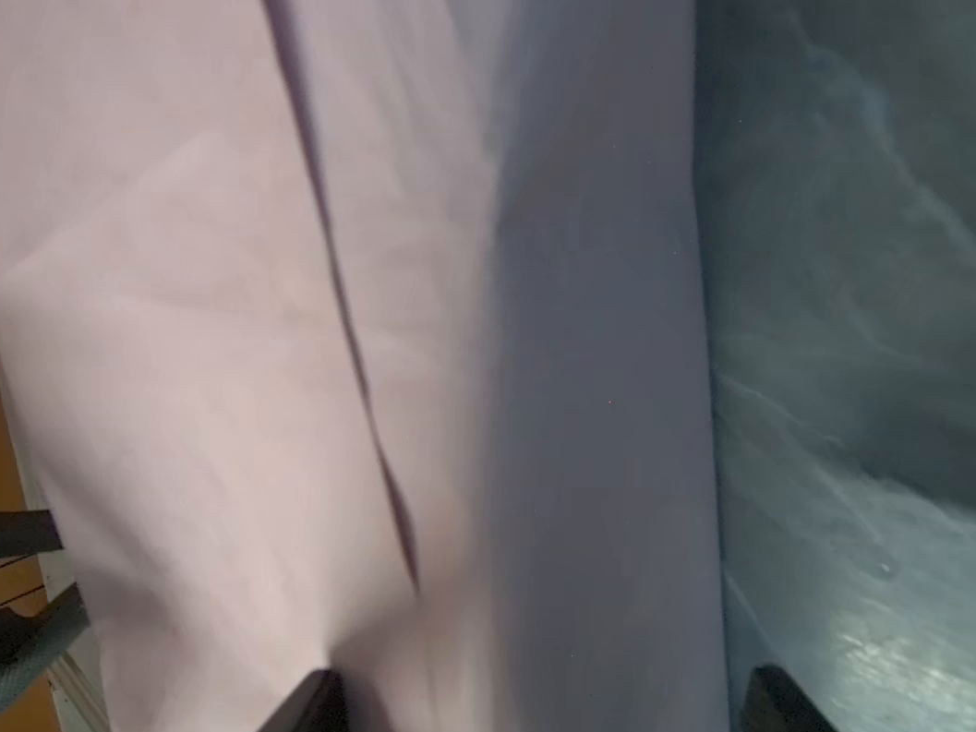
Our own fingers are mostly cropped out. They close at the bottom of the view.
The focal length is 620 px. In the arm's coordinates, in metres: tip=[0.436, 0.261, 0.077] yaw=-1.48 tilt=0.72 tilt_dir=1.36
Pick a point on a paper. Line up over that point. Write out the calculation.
Paper: pixel (186, 221)
Going straight down, the gripper lands at: (537, 698)
Error right in the image ≈ -0.037 m
Error up in the image ≈ 0.067 m
Image right, in the arm's axes = (cos(yaw), sin(yaw)) = (cos(-1.48), sin(-1.48)) = (0.091, -0.996)
Image up, in the arm's axes = (-sin(yaw), cos(yaw)) = (0.996, 0.091)
Move = error right * image right + error up * image up = -0.037 * (0.091, -0.996) + 0.067 * (0.996, 0.091) = (0.063, 0.043) m
Target = tip + move = (0.436, 0.261) + (0.063, 0.043) = (0.499, 0.304) m
Length of the move = sqrt(0.063^2 + 0.043^2) = 0.076 m
Lined up before moving (within 0.02 m)? 0.076 >= 0.02, so no
